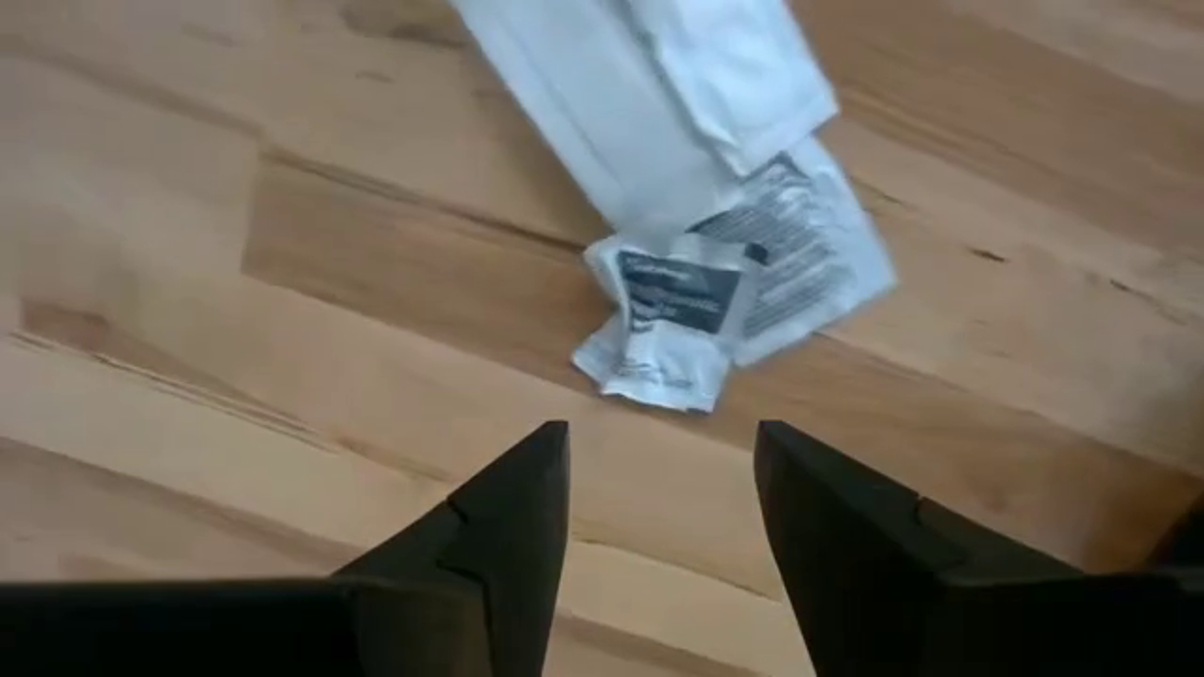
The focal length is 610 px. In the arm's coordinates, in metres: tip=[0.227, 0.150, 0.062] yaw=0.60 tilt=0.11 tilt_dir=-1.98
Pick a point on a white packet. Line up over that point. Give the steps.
White packet: pixel (680, 283)
Spot straight below the gripper: (673, 312)
Error right in the image ≈ 0.001 m
Error up in the image ≈ 0.009 m
Image right, in the arm's axes = (cos(yaw), sin(yaw)) = (cos(0.60), sin(0.60)) = (0.825, 0.565)
Image up, in the arm's axes = (-sin(yaw), cos(yaw)) = (-0.565, 0.825)
Move = error right · image right + error up · image up = 0.001 · (0.825, 0.565) + 0.009 · (-0.565, 0.825) = (-0.004, 0.008) m
New position = tip + move = (0.227, 0.150) + (-0.004, 0.008) = (0.223, 0.158) m
Distance to move = √((-0.004)² + 0.008²) = 0.009 m
Lined up already (within 0.02 m)? 0.009 < 0.02, so yes
